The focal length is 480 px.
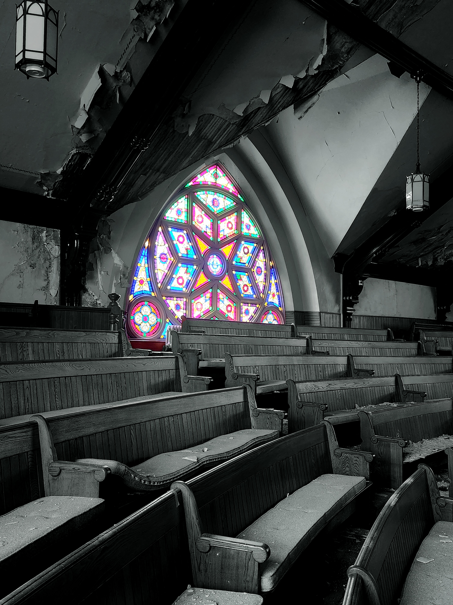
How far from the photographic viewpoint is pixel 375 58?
17.5 feet

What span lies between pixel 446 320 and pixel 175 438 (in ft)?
28.8

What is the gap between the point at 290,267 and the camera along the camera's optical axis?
7359mm

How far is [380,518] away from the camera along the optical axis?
1.33m

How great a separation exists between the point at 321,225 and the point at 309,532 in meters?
6.21

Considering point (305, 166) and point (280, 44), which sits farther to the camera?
point (305, 166)

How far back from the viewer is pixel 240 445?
2141mm

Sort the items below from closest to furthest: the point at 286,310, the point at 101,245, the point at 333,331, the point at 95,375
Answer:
the point at 95,375, the point at 101,245, the point at 333,331, the point at 286,310

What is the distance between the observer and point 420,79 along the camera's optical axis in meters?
4.93

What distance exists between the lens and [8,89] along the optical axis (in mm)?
3340

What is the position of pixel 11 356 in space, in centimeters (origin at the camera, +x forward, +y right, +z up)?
(281, -127, -32)

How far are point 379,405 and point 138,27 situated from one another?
3138 mm

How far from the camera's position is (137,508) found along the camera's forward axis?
1821 mm

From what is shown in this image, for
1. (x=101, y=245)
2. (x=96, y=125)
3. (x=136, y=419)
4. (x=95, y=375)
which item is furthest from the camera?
(x=101, y=245)

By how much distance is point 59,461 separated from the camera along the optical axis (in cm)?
153

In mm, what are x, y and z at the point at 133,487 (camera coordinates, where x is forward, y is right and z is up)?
(1592, -312, -616)

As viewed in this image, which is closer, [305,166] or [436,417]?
[436,417]

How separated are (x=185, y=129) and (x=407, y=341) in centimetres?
376

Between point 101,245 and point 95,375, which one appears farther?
point 101,245

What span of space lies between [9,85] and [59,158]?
2.46ft

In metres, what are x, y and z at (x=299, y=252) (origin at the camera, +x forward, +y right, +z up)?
(7.33, 1.13, 0.76)

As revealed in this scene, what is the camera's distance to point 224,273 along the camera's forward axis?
681 centimetres

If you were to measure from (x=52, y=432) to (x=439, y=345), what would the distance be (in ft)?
21.3
